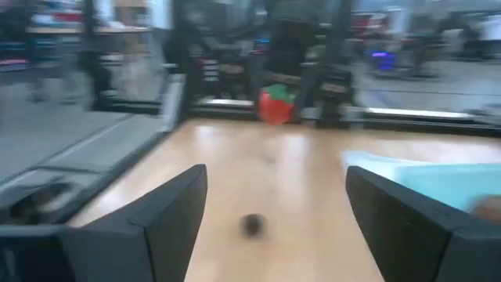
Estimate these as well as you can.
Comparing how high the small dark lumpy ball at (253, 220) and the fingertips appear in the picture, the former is lower.
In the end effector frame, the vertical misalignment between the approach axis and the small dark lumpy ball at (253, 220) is 12.5 centimetres down.
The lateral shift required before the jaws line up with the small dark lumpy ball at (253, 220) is 0.7 centimetres left.
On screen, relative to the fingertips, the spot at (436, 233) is lower.
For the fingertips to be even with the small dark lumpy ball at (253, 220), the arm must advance 13.1 centimetres.
